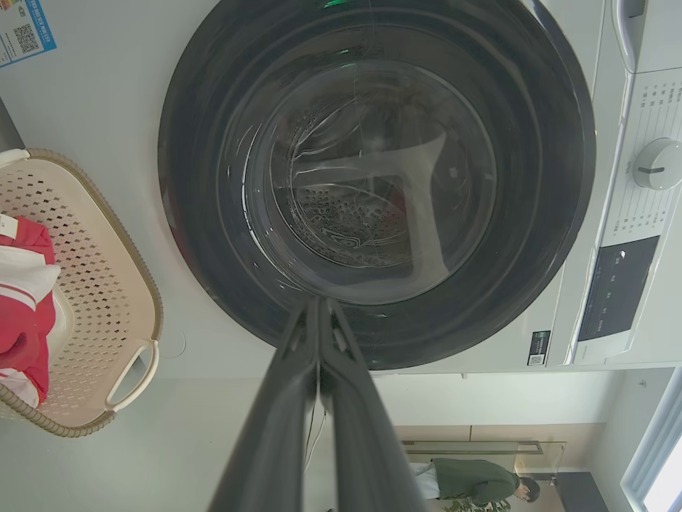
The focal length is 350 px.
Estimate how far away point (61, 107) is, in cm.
39.6
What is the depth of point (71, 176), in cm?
38.9
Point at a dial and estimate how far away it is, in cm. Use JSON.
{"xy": [652, 163], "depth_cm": 32.0}
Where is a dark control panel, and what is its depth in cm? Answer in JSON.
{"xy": [615, 287], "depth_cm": 39.3}
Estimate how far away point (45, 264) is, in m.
0.392
